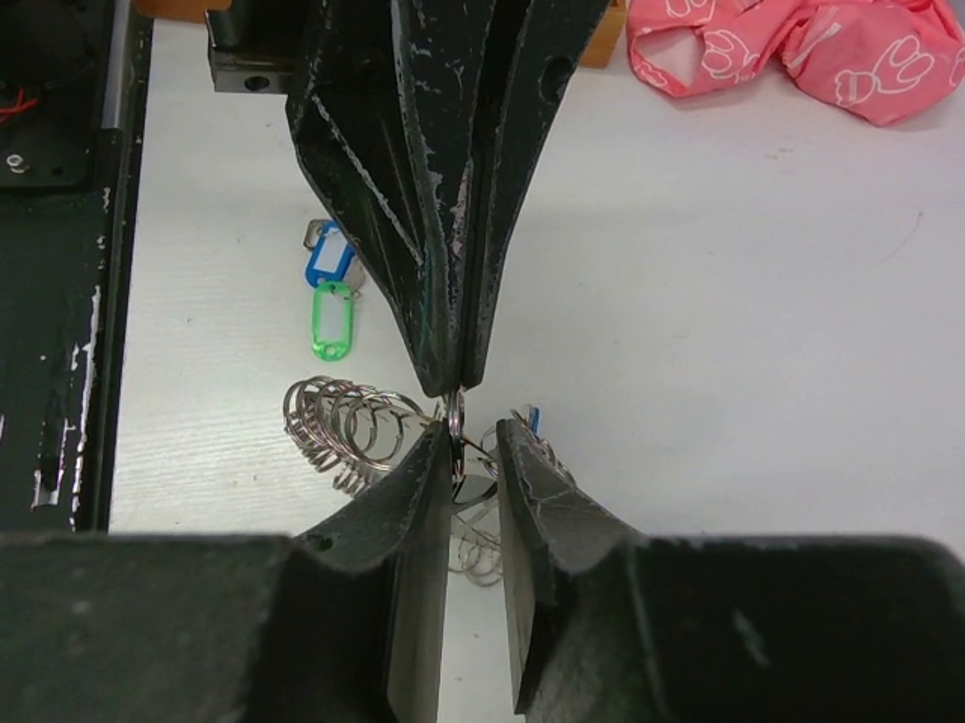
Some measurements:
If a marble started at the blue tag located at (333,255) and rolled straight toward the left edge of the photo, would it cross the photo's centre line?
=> no
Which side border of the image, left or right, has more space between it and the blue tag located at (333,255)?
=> right
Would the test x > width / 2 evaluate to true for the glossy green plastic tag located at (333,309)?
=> no
